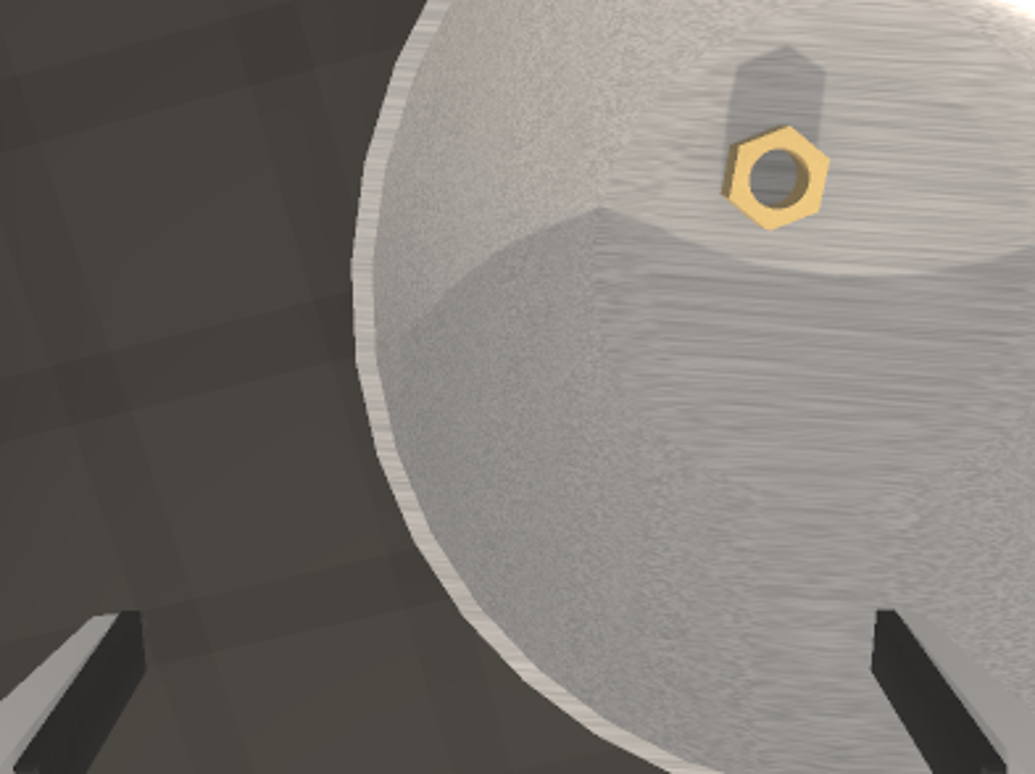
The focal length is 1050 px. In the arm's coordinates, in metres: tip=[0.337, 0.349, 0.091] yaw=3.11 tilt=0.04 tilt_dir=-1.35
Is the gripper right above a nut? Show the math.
Nut: at (801, 193)
Spot straight below the gripper: (509, 459)
Offset right in the picture ≈ 0.053 m
Offset up in the picture ≈ 0.045 m
Picture right, in the arm's axes = (cos(yaw), sin(yaw)) = (cos(3.11), sin(3.11)) = (-1.000, 0.032)
Picture up, in the arm's axes = (-sin(yaw), cos(yaw)) = (-0.032, -1.000)
Move = offset right × picture right + offset up × picture up = 0.053 × (-1.000, 0.032) + 0.045 × (-0.032, -1.000) = (-0.054, -0.043) m
New position = tip + move = (0.337, 0.349) + (-0.054, -0.043) = (0.283, 0.306) m
Length of the move = √((-0.054)² + (-0.043)²) = 0.069 m
Lined up (within 0.02 m)? 0.069 ≥ 0.02, so no
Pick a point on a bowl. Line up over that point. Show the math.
Bowl: at (888, 356)
Spot straight below the gripper: (509, 459)
Offset right in the picture ≈ 0.073 m
Offset up in the picture ≈ 0.012 m
Picture right, in the arm's axes = (cos(yaw), sin(yaw)) = (cos(3.11), sin(3.11)) = (-1.000, 0.032)
Picture up, in the arm's axes = (-sin(yaw), cos(yaw)) = (-0.032, -1.000)
Move = offset right × picture right + offset up × picture up = 0.073 × (-1.000, 0.032) + 0.012 × (-0.032, -1.000) = (-0.073, -0.010) m
New position = tip + move = (0.337, 0.349) + (-0.073, -0.010) = (0.264, 0.339) m
Length of the move = √((-0.073)² + (-0.010)²) = 0.074 m
Lined up before the move (within 0.02 m)? 0.074 ≥ 0.02, so no
